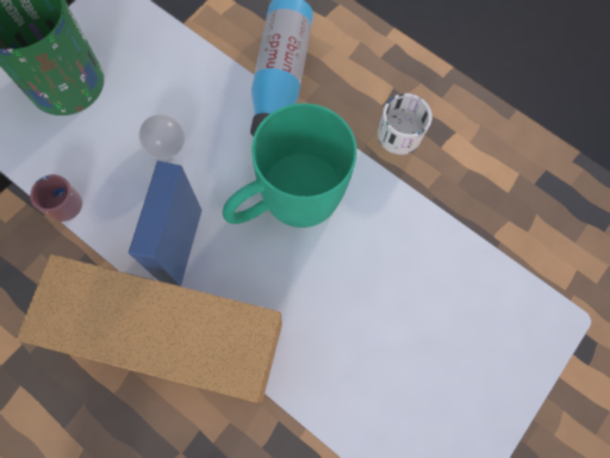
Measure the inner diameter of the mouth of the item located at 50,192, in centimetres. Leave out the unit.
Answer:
2.9
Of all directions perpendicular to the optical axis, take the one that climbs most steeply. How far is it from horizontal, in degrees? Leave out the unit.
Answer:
18
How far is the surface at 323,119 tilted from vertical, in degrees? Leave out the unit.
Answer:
1
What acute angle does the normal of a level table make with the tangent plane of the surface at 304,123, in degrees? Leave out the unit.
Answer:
2
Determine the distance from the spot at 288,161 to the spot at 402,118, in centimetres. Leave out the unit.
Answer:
11.7
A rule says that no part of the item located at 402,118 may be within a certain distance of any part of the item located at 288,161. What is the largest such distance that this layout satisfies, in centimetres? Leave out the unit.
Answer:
4.9
